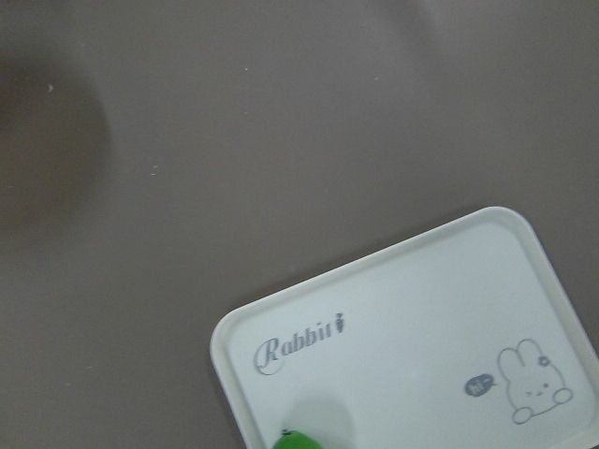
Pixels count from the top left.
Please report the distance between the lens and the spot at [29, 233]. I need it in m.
0.383 meters.

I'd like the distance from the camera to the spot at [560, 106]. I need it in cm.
42.5 centimeters.

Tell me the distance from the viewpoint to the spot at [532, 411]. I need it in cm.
38.0 centimeters.

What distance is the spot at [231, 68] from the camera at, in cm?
41.4 centimeters.

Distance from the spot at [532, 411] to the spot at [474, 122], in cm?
26.7 centimeters.

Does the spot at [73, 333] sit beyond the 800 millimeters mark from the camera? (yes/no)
No.

